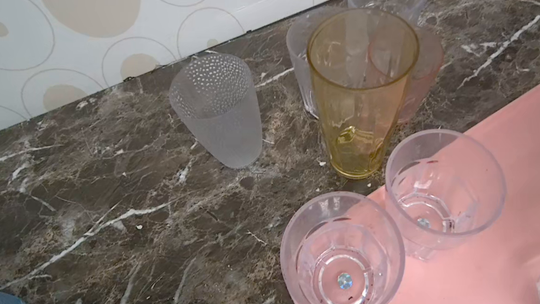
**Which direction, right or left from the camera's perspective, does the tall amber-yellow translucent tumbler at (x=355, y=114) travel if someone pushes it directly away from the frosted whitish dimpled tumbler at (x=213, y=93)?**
right

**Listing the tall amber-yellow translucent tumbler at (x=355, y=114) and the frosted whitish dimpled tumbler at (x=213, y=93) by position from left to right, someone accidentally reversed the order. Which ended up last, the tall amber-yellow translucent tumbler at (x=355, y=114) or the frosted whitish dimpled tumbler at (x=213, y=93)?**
the frosted whitish dimpled tumbler

